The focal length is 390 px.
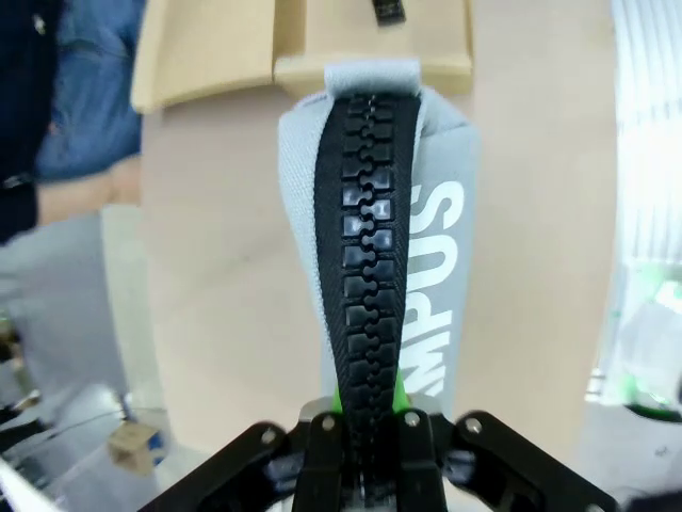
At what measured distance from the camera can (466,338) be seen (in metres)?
0.41

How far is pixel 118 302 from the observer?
163.5 centimetres

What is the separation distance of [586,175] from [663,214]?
233mm

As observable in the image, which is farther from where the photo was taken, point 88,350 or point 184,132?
point 88,350

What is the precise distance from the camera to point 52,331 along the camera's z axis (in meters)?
1.85

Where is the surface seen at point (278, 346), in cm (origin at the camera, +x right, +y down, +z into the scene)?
(-7.9, 10.4, 46.9)

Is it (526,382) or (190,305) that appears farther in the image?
(190,305)

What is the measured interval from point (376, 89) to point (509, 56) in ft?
1.13

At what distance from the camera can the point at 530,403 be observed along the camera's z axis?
16.02 inches

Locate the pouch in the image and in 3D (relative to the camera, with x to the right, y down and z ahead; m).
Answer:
(437,256), at (0.036, -0.002, 0.145)

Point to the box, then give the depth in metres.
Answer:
[213, 53], 0.341 metres

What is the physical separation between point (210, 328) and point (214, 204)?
0.16 meters

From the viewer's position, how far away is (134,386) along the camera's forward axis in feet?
5.66

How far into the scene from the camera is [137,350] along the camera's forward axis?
1.65 m

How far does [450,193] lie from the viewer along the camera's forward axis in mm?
136

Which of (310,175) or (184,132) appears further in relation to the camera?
(184,132)

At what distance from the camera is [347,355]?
0.10 m

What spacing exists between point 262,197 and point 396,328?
0.37 meters

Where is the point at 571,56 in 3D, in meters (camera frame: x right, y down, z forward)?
(0.252, -0.226, 0.329)
